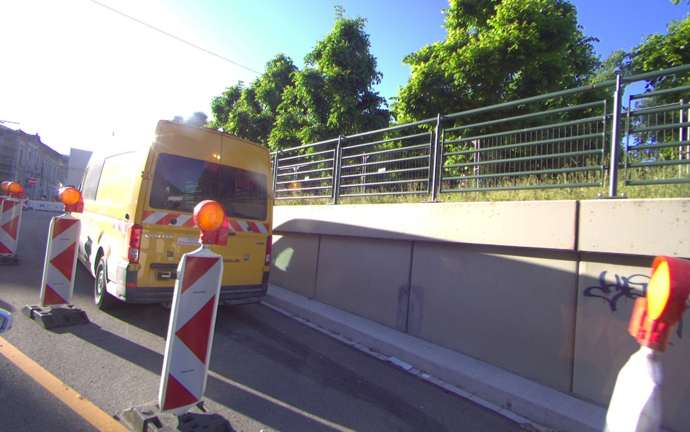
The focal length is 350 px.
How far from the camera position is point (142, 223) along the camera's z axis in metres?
4.08

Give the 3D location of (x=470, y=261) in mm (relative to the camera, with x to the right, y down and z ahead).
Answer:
(1531, 429, 4385)

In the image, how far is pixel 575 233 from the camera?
3.54 meters

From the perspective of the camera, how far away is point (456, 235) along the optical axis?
14.6 ft

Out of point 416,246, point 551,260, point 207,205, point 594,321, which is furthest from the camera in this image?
point 416,246

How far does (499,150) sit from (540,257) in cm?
133

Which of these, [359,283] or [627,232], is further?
[359,283]

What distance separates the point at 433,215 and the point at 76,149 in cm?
6090

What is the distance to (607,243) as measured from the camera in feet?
11.0

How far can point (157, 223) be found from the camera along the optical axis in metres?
4.15

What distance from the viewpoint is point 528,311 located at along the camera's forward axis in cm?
388

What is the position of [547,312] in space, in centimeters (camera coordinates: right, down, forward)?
(212, 88, 374)

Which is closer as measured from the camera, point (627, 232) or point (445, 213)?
point (627, 232)

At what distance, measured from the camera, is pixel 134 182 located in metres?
4.21

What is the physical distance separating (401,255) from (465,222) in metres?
1.10

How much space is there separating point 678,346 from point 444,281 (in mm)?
2233

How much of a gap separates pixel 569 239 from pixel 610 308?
0.71 m

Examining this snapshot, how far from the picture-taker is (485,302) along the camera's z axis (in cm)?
421

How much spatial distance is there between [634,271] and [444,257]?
192cm

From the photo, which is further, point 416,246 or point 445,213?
point 416,246

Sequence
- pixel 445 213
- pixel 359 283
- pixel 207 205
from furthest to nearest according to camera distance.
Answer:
1. pixel 359 283
2. pixel 445 213
3. pixel 207 205

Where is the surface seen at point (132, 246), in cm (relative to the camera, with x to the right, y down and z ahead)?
(-297, 27, 491)

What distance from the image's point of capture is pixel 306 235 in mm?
6677
